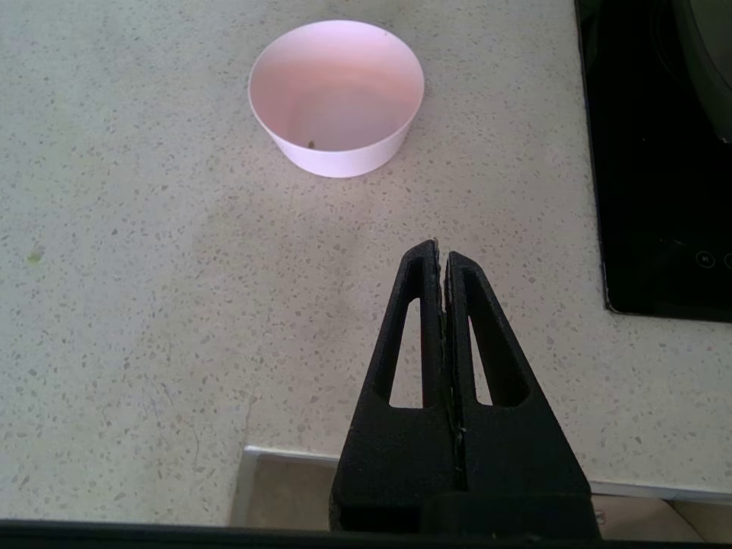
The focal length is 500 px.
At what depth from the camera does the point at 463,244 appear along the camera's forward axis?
1.032 feet

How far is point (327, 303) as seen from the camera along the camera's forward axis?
0.300 meters

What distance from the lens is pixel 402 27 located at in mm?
403

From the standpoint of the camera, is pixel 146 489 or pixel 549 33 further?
pixel 549 33

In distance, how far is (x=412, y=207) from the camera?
328 millimetres

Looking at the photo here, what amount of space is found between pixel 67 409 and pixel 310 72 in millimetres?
268

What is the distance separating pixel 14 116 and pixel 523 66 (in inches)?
15.13

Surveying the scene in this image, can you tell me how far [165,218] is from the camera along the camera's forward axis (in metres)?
0.332

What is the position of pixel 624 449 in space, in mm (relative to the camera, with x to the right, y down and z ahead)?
(138, 93, 255)

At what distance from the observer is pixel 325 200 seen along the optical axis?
33.3 centimetres

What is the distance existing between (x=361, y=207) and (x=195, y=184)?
0.115 metres

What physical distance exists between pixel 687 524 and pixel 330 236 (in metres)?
0.258

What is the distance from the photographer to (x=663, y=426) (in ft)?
0.851

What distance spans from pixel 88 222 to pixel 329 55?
20.1cm

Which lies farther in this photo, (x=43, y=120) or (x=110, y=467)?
(x=43, y=120)

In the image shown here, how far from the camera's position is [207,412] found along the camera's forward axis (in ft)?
0.904

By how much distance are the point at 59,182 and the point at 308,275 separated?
19.1 centimetres

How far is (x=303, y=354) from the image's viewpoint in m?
0.287

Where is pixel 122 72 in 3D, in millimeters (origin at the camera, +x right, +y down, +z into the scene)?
(-189, -157, 395)

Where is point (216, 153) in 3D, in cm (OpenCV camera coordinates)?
(-10.4, -8.5, 35.4)
